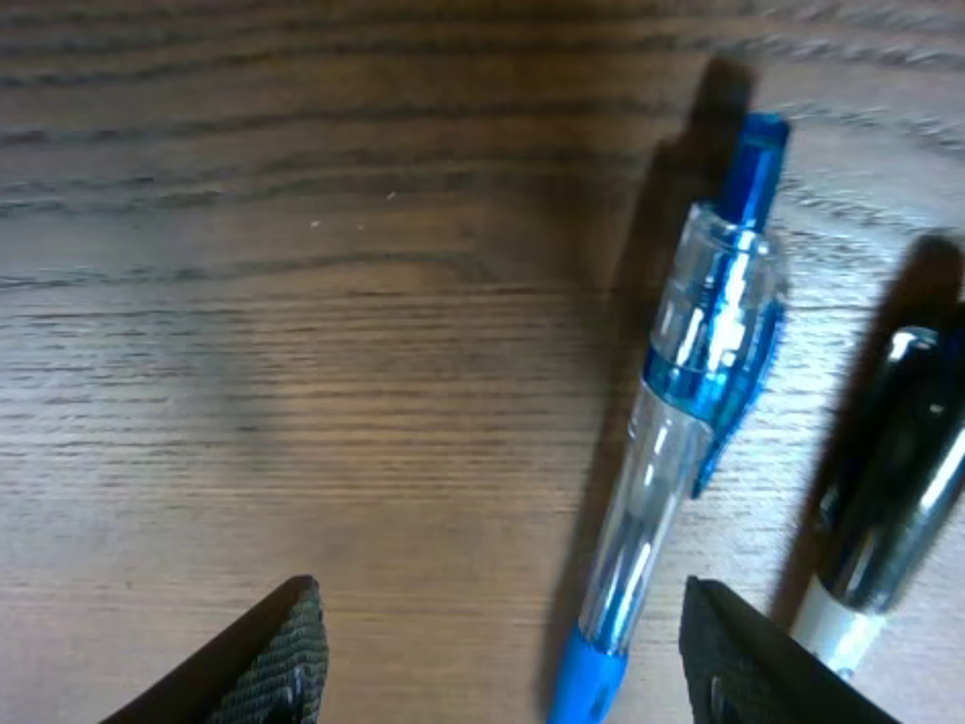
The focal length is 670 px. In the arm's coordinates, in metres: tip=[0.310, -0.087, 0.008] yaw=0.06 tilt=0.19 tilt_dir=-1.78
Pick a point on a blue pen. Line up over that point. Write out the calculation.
Blue pen: pixel (714, 334)
Going straight down, the gripper lands at: (513, 506)
Error right in the image ≈ 0.025 m
Error up in the image ≈ 0.042 m
Image right, in the arm's axes = (cos(yaw), sin(yaw)) = (cos(0.06), sin(0.06)) = (0.998, 0.060)
Image up, in the arm's axes = (-sin(yaw), cos(yaw)) = (-0.060, 0.998)
Move = error right × image right + error up × image up = 0.025 × (0.998, 0.060) + 0.042 × (-0.060, 0.998) = (0.022, 0.043) m
Goal = tip + move = (0.310, -0.087) + (0.022, 0.043) = (0.332, -0.044) m
Length of the move = √(0.022² + 0.043²) = 0.048 m
Lined up already (within 0.02 m)? 0.048 ≥ 0.02, so no
